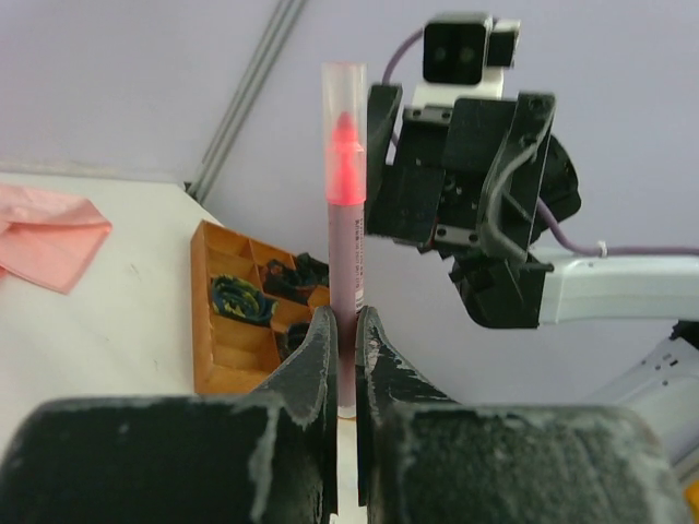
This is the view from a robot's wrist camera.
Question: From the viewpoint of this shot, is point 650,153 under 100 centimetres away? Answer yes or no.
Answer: Yes.

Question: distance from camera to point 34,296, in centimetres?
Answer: 45.5 centimetres.

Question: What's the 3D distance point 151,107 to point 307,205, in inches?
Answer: 13.0 inches.

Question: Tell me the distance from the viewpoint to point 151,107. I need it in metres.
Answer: 0.737 metres.

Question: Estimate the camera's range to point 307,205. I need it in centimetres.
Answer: 87.0 centimetres.

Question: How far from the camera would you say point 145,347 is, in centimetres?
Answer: 48.6 centimetres.

